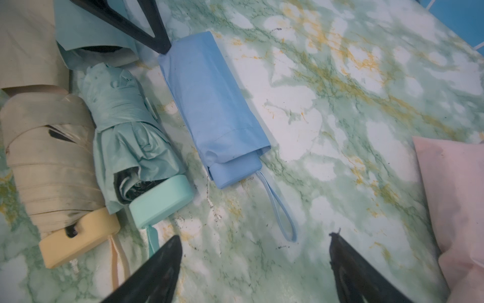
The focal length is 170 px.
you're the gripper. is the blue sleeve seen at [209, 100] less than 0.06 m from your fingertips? No
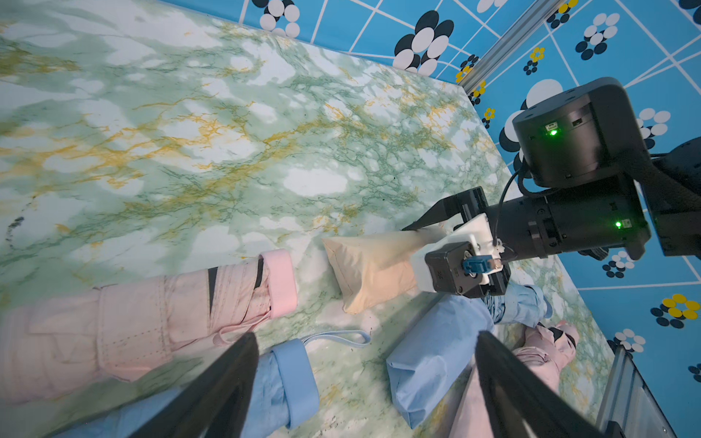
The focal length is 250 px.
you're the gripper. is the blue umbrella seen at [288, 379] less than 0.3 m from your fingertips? Yes
